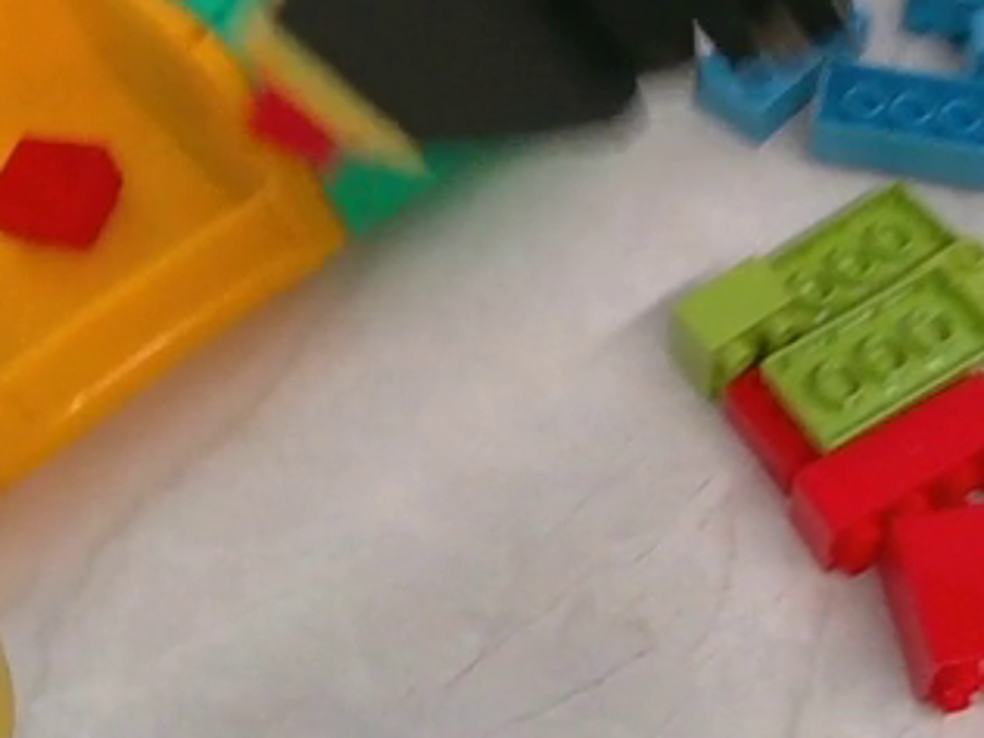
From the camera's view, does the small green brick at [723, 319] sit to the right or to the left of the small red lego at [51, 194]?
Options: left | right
right
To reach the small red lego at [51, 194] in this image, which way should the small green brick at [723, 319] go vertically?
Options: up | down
up
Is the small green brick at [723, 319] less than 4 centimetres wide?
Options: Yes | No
Yes
